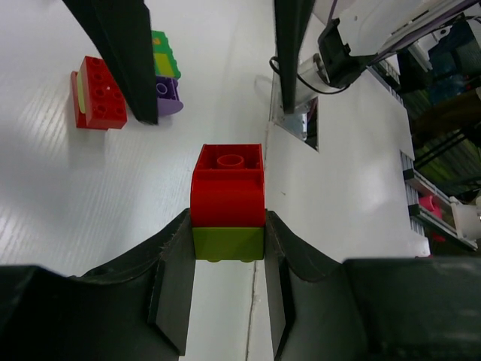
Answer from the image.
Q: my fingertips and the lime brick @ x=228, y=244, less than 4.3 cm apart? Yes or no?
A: Yes.
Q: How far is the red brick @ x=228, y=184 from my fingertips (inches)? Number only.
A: 1.1
